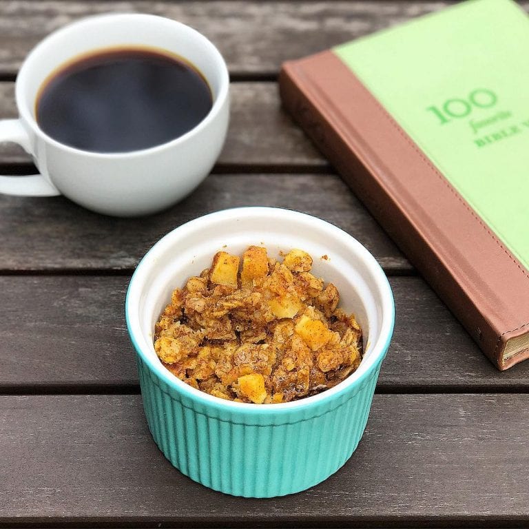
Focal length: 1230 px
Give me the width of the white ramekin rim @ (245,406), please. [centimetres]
9.1 cm

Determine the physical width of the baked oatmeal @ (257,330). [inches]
2.9 in

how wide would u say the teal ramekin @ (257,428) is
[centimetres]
8.4 cm

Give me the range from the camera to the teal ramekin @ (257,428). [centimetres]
40.4 cm

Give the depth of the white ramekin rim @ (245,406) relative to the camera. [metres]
0.396 m

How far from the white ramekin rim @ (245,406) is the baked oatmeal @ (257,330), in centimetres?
5.6 cm

